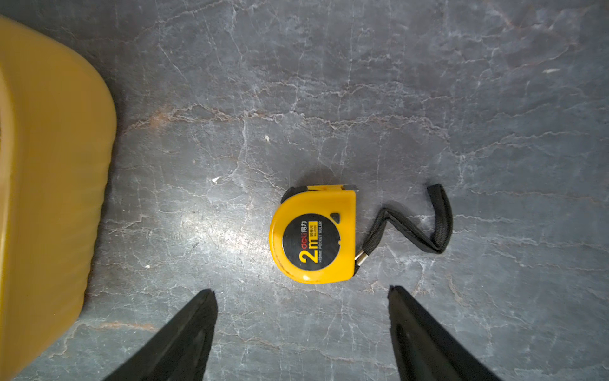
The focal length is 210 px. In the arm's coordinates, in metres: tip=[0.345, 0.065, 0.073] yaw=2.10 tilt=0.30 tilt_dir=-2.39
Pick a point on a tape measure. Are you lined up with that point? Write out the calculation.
Tape measure: pixel (311, 232)
Spot straight below the gripper: (305, 260)
Error right in the picture ≈ 0.003 m
Error up in the picture ≈ 0.018 m
Picture right, in the arm's axes = (cos(yaw), sin(yaw)) = (cos(2.10), sin(2.10)) = (-0.505, 0.863)
Picture up, in the arm's axes = (-sin(yaw), cos(yaw)) = (-0.863, -0.505)
Move = error right · picture right + error up · picture up = 0.003 · (-0.505, 0.863) + 0.018 · (-0.863, -0.505) = (-0.017, -0.007) m
Goal = tip + move = (0.345, 0.065) + (-0.017, -0.007) = (0.328, 0.058) m
Distance to move = √((-0.017)² + (-0.007)²) = 0.018 m
Lined up (within 0.02 m)? 0.018 < 0.02, so yes
